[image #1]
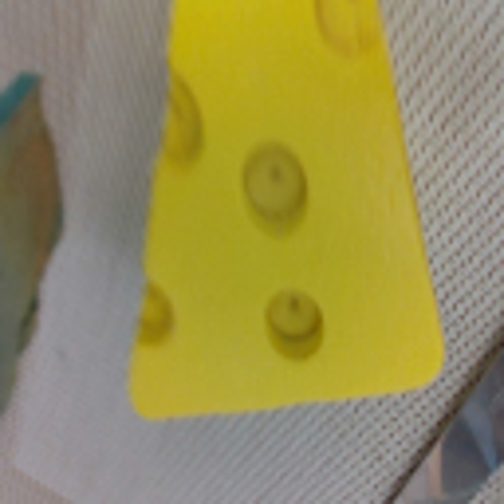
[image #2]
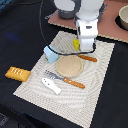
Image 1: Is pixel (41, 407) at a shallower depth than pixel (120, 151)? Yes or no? no
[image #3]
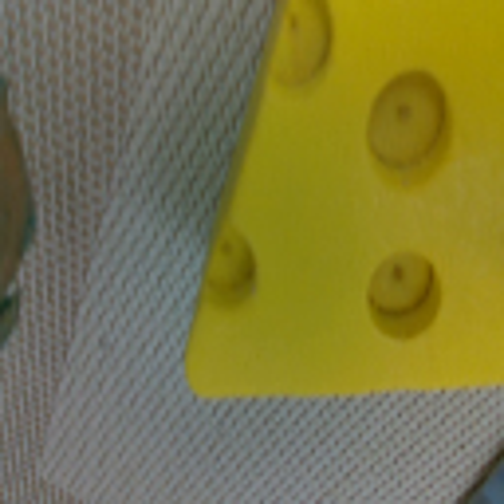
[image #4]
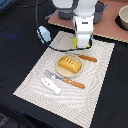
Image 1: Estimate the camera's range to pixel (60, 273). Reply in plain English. 4.0 inches from the camera.
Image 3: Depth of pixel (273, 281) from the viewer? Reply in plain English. Approximately 3.3 inches.
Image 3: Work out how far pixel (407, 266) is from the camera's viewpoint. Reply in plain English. The depth is 3.2 inches.
